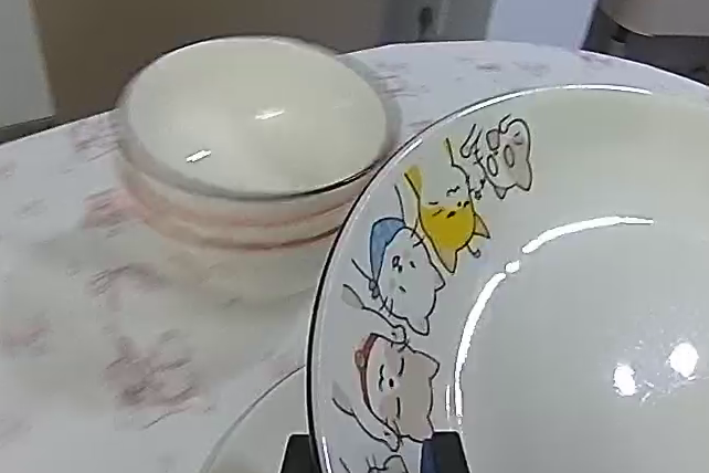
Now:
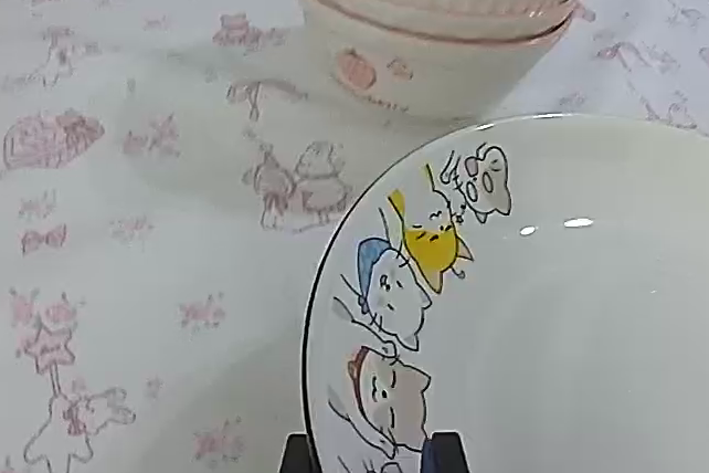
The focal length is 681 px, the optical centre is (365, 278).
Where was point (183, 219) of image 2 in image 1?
[54, 418]
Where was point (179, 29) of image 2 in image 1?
[51, 213]
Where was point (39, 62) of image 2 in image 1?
out of view
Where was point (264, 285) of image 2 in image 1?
out of view
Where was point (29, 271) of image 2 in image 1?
out of view
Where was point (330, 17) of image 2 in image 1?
[155, 230]
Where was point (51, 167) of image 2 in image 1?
out of view
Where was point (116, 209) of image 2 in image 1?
[0, 410]
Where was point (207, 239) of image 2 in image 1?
[74, 436]
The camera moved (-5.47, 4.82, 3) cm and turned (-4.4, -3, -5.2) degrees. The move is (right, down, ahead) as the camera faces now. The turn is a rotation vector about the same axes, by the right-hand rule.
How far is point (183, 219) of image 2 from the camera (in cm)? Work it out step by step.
Match in image 1: (54, 418)
Lens distortion: too large to triangulate
Estimated depth ≈ 24.0 cm
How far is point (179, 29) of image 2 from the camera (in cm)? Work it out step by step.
Match in image 1: (51, 213)
Lens distortion: too large to triangulate
Estimated depth ≈ 31.4 cm
